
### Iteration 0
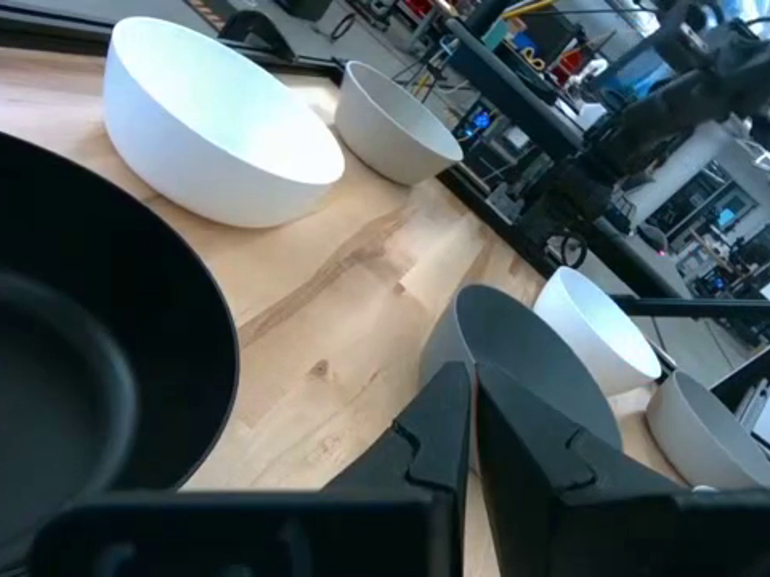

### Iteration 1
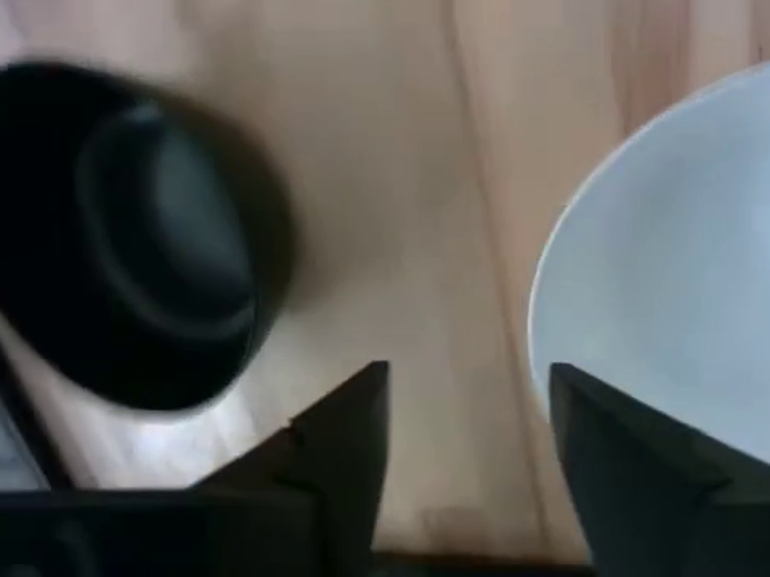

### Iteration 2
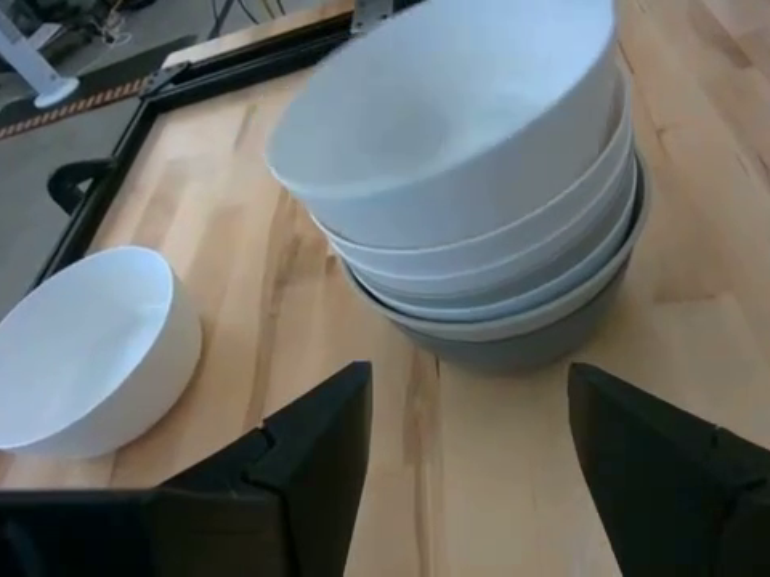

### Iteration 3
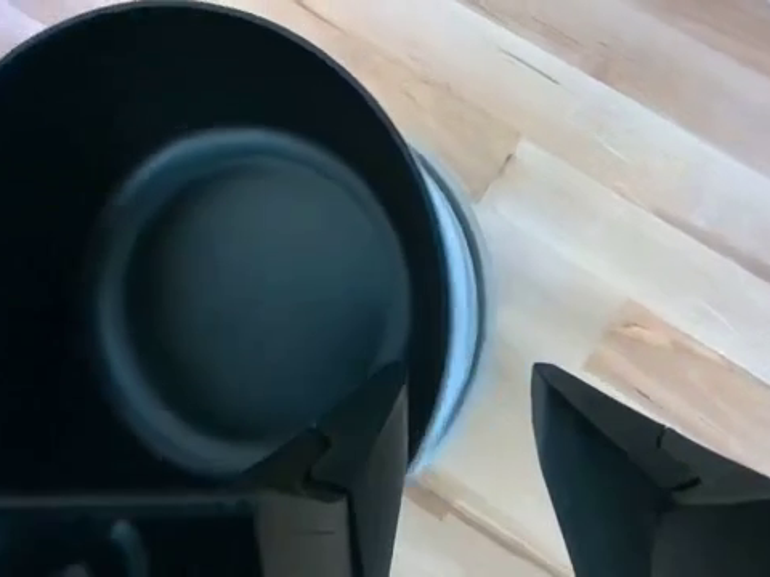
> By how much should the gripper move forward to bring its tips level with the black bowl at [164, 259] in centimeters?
The black bowl at [164, 259] lies ahead of the gripper tips, along the gripper axis, by 11 cm.
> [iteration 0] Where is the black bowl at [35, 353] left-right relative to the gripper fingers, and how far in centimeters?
Centering the tool tip on the black bowl at [35, 353] calls for a sideways translation of 16 cm to the left.
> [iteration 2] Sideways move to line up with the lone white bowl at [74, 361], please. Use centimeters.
With respect to the gripper tips, the lateral displacement of the lone white bowl at [74, 361] is 29 cm to the left.
